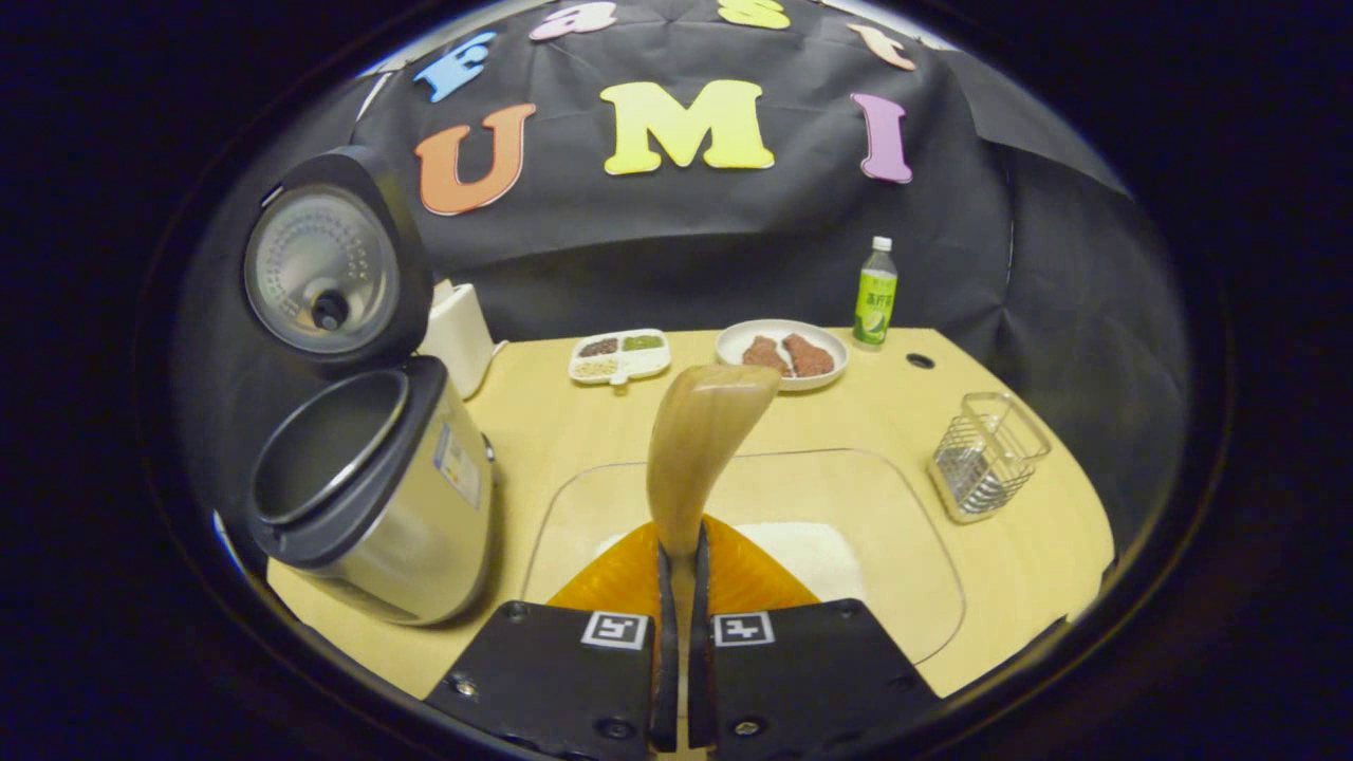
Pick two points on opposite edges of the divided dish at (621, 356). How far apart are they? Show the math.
Physical span ~ 16.9 cm
Opposite edges: (568, 366), (670, 352)
Span in the image = sqrt((670 - 568)**2 + (366 - 352)**2) = 103 px
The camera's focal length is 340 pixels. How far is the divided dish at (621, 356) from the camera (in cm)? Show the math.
Depth = focal length * physical span / span in the image = 340 * 16.9 / 103 = 55.8 cm
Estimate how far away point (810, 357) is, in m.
0.498
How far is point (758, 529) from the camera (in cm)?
26.4
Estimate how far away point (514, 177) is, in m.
0.523
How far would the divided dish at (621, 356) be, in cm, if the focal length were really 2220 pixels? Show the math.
Depth = focal length * physical span / span in the image = 2220 * 16.9 / 103 = 364.3 cm
